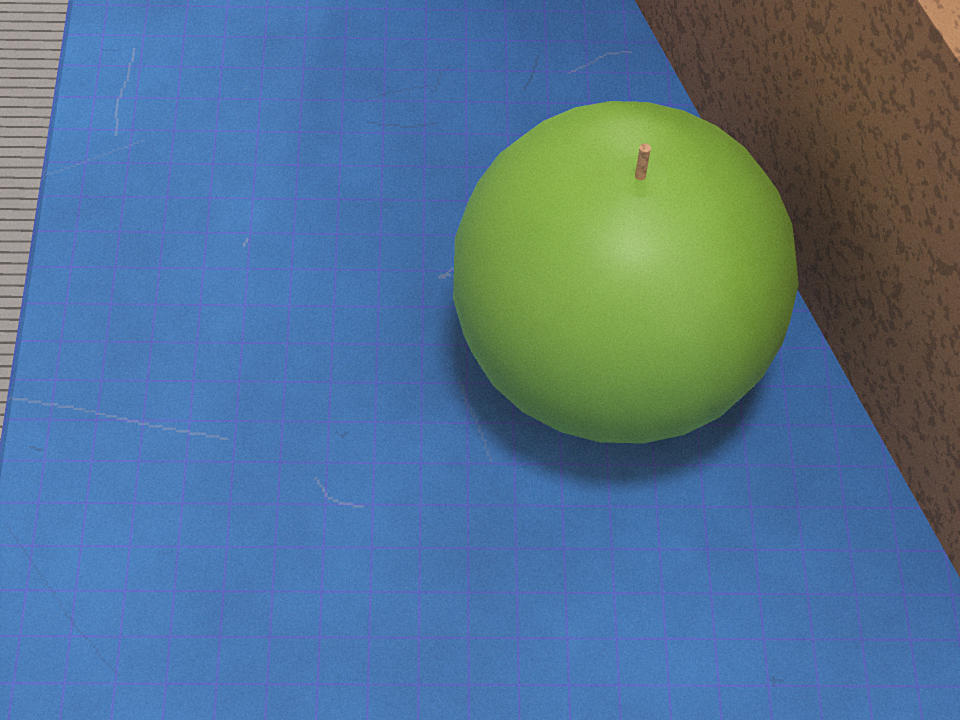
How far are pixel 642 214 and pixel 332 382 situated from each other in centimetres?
10.5

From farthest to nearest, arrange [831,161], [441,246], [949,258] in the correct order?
1. [441,246]
2. [831,161]
3. [949,258]

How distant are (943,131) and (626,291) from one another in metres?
0.076

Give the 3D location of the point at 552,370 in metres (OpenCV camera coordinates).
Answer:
(0.017, 0.002, 0.404)

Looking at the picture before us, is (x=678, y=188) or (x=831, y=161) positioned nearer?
(x=678, y=188)

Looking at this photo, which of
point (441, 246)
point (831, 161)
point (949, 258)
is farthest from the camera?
point (441, 246)

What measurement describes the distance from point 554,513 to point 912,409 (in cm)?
9.1

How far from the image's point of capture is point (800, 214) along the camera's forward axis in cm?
46.2

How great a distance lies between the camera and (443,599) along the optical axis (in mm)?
427

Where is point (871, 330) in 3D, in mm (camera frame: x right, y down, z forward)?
(98, -7, 441)

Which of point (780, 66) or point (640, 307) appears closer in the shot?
point (640, 307)

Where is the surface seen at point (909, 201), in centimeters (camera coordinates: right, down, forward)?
(9.8, -3.6, 40.2)

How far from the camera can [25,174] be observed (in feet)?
5.149

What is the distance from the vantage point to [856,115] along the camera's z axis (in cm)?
41.5

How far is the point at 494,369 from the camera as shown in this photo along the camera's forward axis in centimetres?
41.9

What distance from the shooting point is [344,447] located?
1.472 ft

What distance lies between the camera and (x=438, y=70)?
515 millimetres

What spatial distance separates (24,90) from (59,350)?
1223mm

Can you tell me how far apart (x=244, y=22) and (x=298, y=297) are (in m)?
0.100

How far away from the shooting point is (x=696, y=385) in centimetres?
40.4

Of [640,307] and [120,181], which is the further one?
[120,181]

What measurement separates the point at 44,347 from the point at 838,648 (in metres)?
0.215

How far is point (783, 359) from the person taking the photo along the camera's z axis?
466 mm
